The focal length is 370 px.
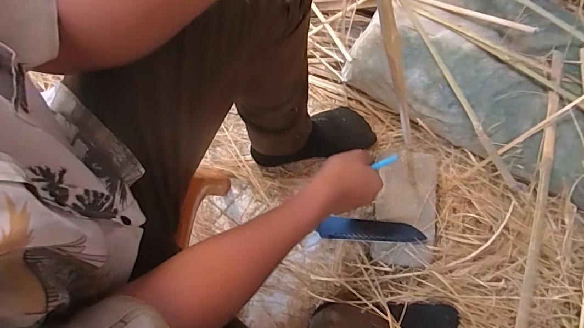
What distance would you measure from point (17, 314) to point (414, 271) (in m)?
0.589

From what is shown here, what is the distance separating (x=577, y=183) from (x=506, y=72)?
225 millimetres

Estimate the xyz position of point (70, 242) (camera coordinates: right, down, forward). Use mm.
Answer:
(-139, 50, 230)

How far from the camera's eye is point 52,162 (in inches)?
10.15

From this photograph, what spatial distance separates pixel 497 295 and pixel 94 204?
0.630 metres

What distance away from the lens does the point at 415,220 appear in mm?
665

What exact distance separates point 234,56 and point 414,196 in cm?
45.7

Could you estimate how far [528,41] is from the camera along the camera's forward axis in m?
0.686

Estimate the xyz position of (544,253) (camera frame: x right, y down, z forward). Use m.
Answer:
(0.438, 0.156, 0.633)

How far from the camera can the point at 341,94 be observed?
76.7 centimetres

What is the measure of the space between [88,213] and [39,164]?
54 millimetres

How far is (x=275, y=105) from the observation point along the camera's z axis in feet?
1.818

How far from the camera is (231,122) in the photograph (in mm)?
747

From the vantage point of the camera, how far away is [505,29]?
67.4 cm

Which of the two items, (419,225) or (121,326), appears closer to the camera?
(121,326)

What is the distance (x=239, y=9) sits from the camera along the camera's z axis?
0.332m

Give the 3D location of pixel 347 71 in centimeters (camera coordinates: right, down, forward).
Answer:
(10.7, -17.9, 70.3)

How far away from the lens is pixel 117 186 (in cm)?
35.3

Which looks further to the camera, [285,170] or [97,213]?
[285,170]

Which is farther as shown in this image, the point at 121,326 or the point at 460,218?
the point at 460,218

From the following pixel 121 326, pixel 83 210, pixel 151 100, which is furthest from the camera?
pixel 151 100

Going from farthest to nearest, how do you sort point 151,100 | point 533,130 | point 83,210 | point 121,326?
point 533,130
point 151,100
point 83,210
point 121,326

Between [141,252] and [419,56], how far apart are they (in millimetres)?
548
